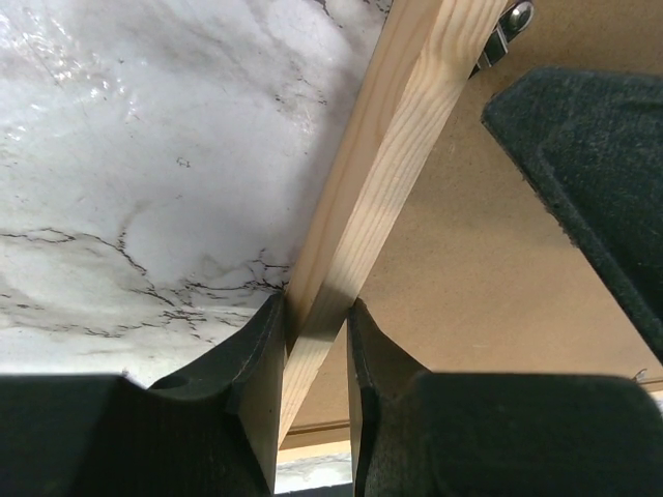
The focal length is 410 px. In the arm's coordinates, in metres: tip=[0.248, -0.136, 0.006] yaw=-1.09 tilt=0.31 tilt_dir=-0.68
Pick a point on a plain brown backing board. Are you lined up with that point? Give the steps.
Plain brown backing board: pixel (480, 285)
Going straight down, the gripper lands at: (316, 304)
Gap right in the image: about 0.070 m
Gap up in the image: about -0.011 m (as if seen from straight overhead; perspective puts the point's pixel above the landing spot)
Image right, in the arm's axes = (cos(yaw), sin(yaw)) = (cos(-1.09), sin(-1.09)) = (0.462, -0.887)
Image up, in the arm's axes = (-sin(yaw), cos(yaw)) = (0.887, 0.462)
Move = gap right * image right + gap up * image up = 0.070 * (0.462, -0.887) + (-0.011) * (0.887, 0.462) = (0.023, -0.067) m
New position = tip + move = (0.248, -0.136) + (0.023, -0.067) = (0.271, -0.203) m
Distance to move = sqrt(0.023^2 + (-0.067)^2) = 0.071 m
Lined up (within 0.02 m)? 0.071 >= 0.02, so no
